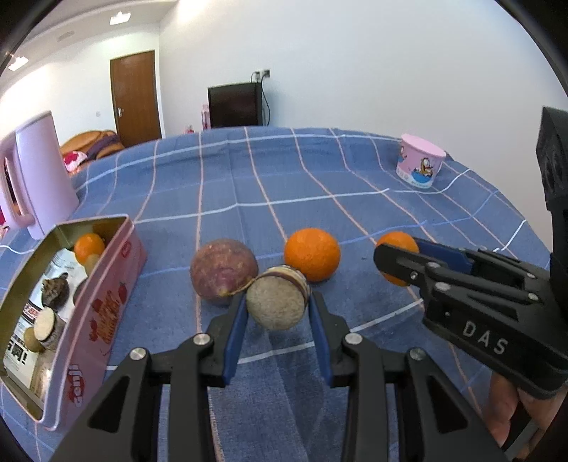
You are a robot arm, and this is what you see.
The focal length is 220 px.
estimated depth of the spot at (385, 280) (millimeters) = 177
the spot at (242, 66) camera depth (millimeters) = 1409
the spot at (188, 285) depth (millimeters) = 170
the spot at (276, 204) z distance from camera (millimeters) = 270
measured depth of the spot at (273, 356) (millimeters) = 127
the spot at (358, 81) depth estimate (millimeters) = 888
